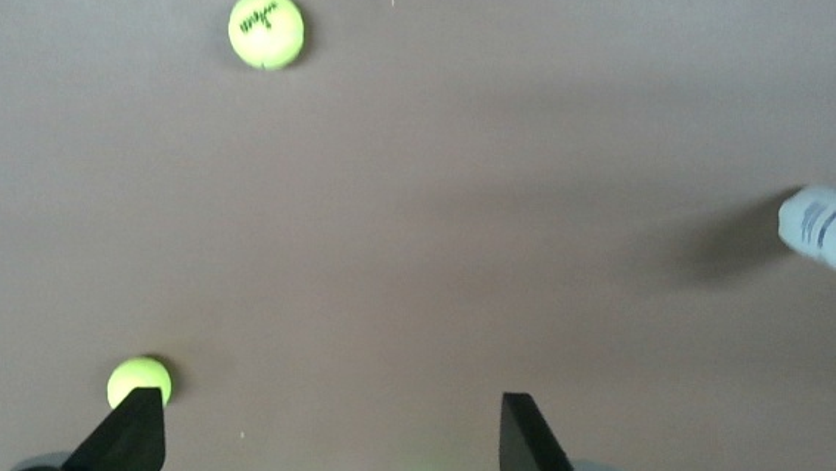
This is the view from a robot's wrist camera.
**Question:** How far is the fingertip position from the tennis ball near (267, 28)? (in millimeters)
**Answer:** 413 mm

